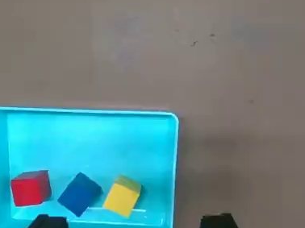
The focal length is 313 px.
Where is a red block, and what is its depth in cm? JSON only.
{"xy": [30, 189], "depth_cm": 53.5}
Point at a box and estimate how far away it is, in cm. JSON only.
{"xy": [72, 133], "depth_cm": 57.1}
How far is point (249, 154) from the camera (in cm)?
57.0
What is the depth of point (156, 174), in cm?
57.8
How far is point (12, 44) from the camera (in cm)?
55.3
